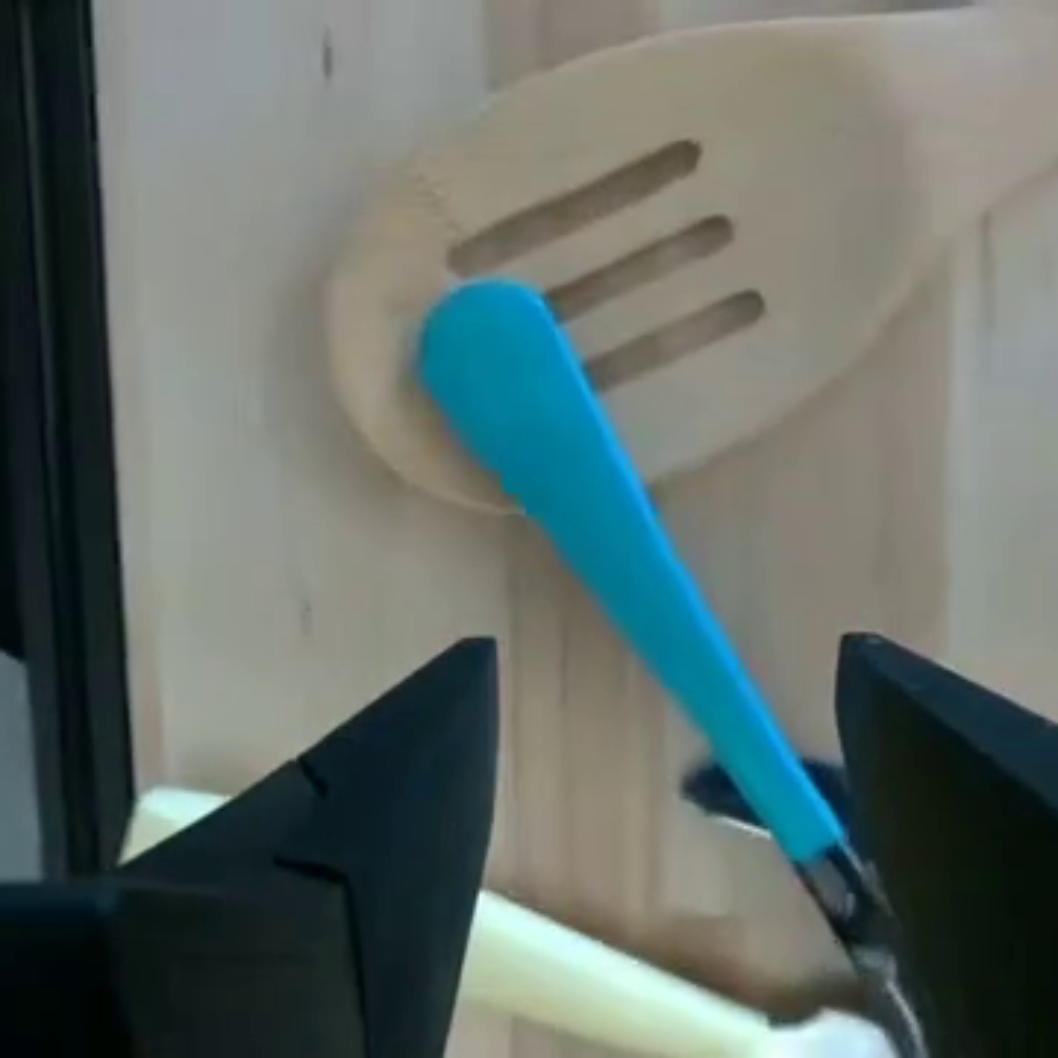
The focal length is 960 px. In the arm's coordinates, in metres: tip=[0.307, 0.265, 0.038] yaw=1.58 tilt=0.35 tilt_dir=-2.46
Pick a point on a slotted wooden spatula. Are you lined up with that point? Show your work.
Slotted wooden spatula: pixel (636, 254)
Spot straight below the gripper: (721, 626)
Offset right in the image ≈ -0.014 m
Offset up in the image ≈ 0.056 m
Image right, in the arm's axes = (cos(yaw), sin(yaw)) = (cos(1.58), sin(1.58)) = (-0.009, 1.000)
Image up, in the arm's axes = (-sin(yaw), cos(yaw)) = (-1.000, -0.009)
Move = offset right × image right + offset up × image up = -0.014 × (-0.009, 1.000) + 0.056 × (-1.000, -0.009) = (-0.056, -0.015) m
New position = tip + move = (0.307, 0.265) + (-0.056, -0.015) = (0.251, 0.250) m
Distance to move = √((-0.056)² + (-0.015)²) = 0.058 m
Lined up (within 0.02 m)? 0.058 ≥ 0.02, so no
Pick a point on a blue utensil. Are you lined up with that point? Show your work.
Blue utensil: pixel (618, 603)
Spot straight below the gripper: (721, 626)
Offset right in the image ≈ -0.015 m
Offset up in the image ≈ 0.003 m
Image right, in the arm's axes = (cos(yaw), sin(yaw)) = (cos(1.58), sin(1.58)) = (-0.009, 1.000)
Image up, in the arm's axes = (-sin(yaw), cos(yaw)) = (-1.000, -0.009)
Move = offset right × image right + offset up × image up = -0.015 × (-0.009, 1.000) + 0.003 × (-1.000, -0.009) = (-0.003, -0.015) m
New position = tip + move = (0.307, 0.265) + (-0.003, -0.015) = (0.304, 0.250) m
Distance to move = √((-0.003)² + (-0.015)²) = 0.015 m
Lined up (within 0.02 m)? 0.015 < 0.02, so yes
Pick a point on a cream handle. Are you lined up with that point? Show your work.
Cream handle: pixel (545, 956)
Spot straight below the gripper: (721, 626)
Offset right in the image ≈ -0.028 m
Offset up in the image ≈ -0.056 m
Image right, in the arm's axes = (cos(yaw), sin(yaw)) = (cos(1.58), sin(1.58)) = (-0.009, 1.000)
Image up, in the arm's axes = (-sin(yaw), cos(yaw)) = (-1.000, -0.009)
Move = offset right × image right + offset up × image up = -0.028 × (-0.009, 1.000) + (-0.056) × (-1.000, -0.009) = (0.056, -0.027) m
New position = tip + move = (0.307, 0.265) + (0.056, -0.027) = (0.363, 0.238) m
Distance to move = √(0.056² + (-0.027)²) = 0.062 m
Lined up (within 0.02 m)? 0.062 ≥ 0.02, so no
